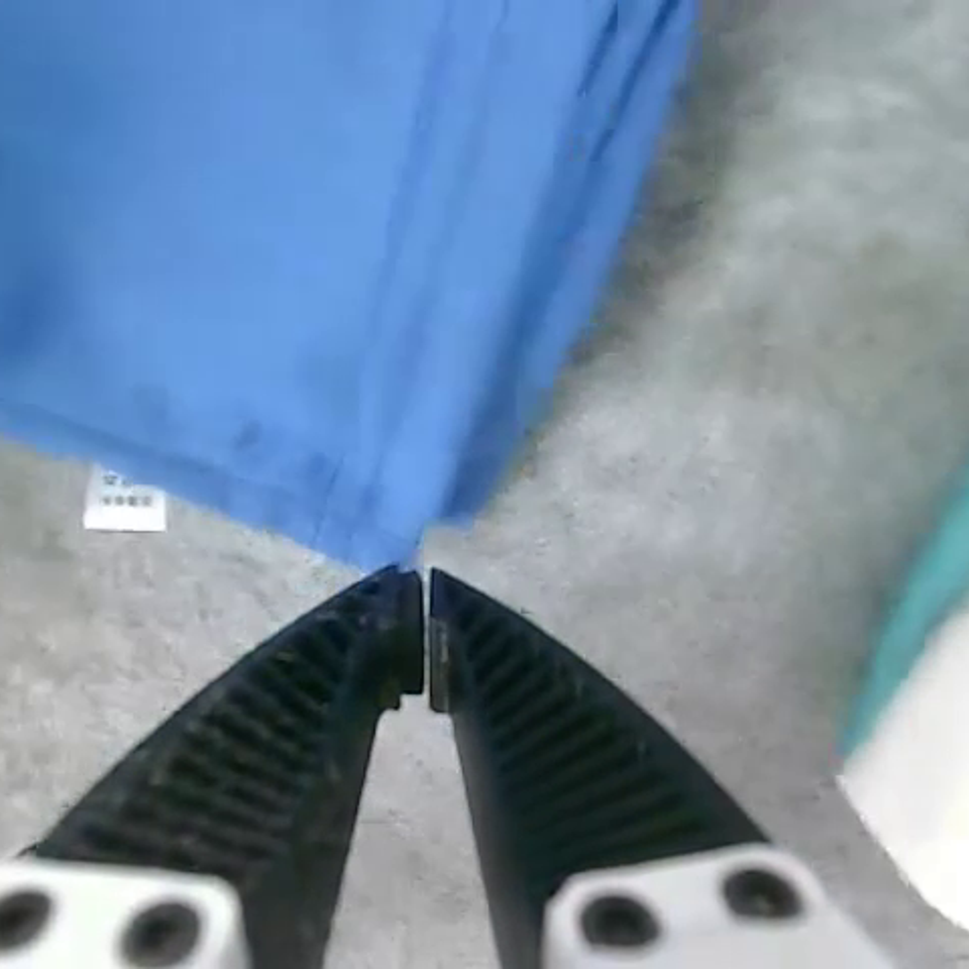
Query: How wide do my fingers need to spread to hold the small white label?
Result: 2cm.
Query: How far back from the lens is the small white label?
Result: 20cm.
